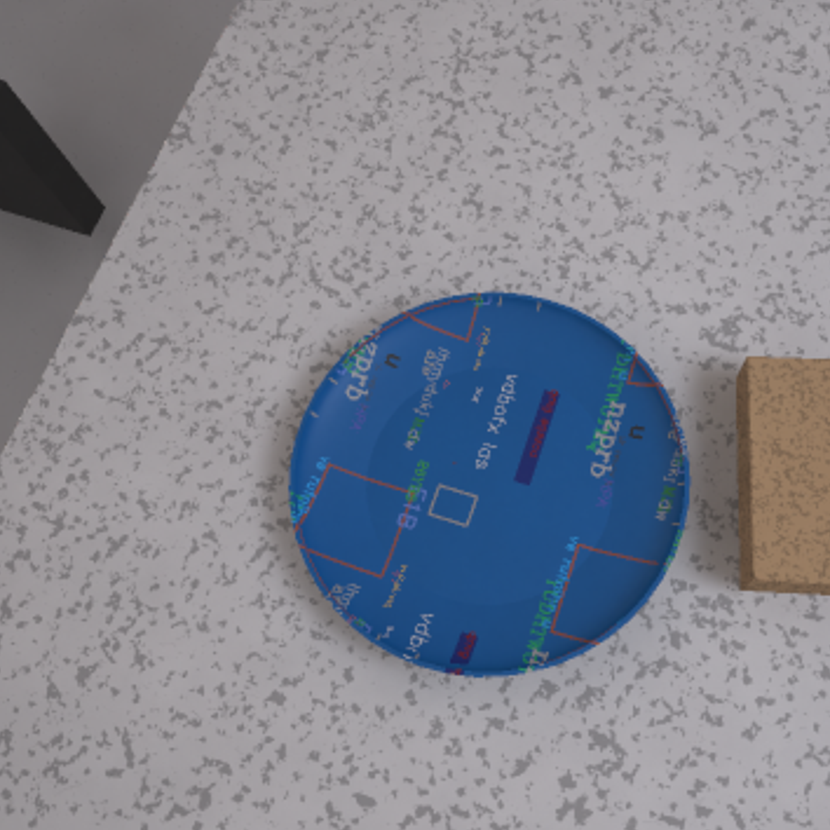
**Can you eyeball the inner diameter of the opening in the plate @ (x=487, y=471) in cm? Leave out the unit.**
22.2

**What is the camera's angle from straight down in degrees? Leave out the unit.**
22

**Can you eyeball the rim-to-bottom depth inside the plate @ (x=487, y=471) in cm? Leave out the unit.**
1.9

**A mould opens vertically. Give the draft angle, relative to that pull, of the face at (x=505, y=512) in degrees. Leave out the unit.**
90

